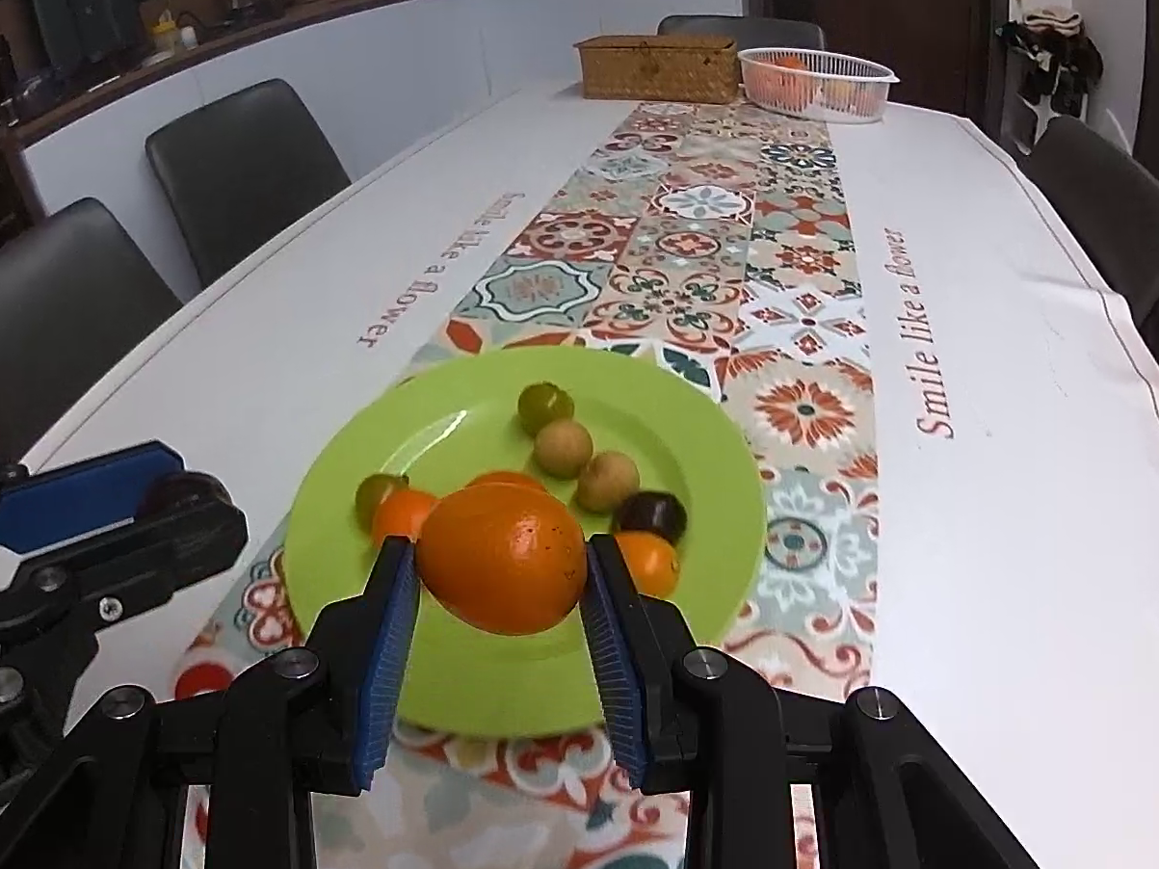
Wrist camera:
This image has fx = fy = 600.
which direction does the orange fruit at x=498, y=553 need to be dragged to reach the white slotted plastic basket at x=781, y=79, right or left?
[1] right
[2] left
[1] right
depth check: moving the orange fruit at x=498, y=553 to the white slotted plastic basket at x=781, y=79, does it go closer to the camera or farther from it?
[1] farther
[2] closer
[1] farther
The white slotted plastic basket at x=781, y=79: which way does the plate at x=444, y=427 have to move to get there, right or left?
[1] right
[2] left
[1] right
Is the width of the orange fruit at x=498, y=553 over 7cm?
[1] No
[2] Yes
[1] No
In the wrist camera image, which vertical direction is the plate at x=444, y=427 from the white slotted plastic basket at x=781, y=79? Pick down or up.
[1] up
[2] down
[2] down
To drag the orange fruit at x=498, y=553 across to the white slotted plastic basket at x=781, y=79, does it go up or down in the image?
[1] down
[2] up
[2] up
